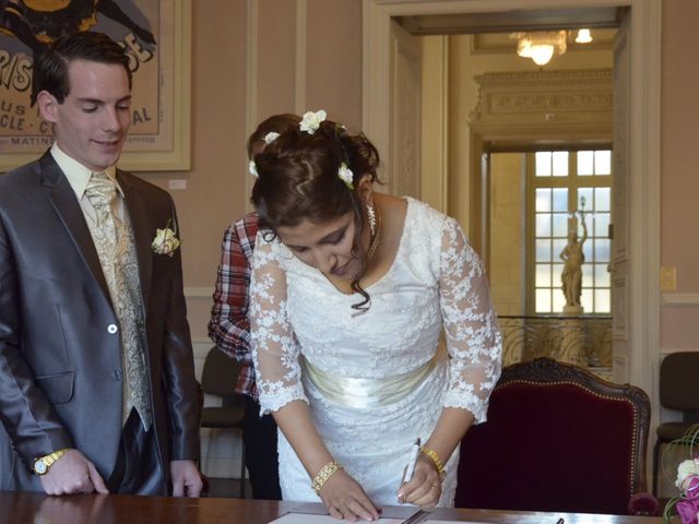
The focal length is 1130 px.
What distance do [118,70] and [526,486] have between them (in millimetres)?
1534

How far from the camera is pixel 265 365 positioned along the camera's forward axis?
2500 mm

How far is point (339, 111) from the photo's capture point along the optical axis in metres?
6.95

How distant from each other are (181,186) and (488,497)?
447 cm

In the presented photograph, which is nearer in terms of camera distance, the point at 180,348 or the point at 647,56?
the point at 180,348

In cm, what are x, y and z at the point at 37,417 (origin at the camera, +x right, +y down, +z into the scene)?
(-67, 34, 244)

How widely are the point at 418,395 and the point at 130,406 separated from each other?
683mm

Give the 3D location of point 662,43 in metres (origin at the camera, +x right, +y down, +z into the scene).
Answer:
(1.85, -1.30, 6.69)

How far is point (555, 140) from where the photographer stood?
41.1 ft

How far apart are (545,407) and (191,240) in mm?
4419

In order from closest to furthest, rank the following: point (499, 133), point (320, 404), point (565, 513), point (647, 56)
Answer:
point (565, 513) → point (320, 404) → point (647, 56) → point (499, 133)

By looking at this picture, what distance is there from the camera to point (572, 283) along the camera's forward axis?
15.9m

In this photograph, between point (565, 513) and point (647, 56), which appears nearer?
point (565, 513)

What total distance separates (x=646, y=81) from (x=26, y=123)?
12.7 ft

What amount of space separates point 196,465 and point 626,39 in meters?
4.84

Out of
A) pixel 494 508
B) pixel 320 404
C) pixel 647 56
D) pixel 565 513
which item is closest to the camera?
pixel 565 513

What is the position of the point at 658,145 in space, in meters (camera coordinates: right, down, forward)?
(1.81, -0.68, 6.64)

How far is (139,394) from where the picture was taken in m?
2.68

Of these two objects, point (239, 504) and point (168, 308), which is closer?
point (239, 504)

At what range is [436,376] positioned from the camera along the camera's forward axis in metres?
2.61

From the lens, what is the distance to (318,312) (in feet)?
8.18

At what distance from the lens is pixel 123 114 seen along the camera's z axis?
264cm

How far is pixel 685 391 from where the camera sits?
21.2 ft
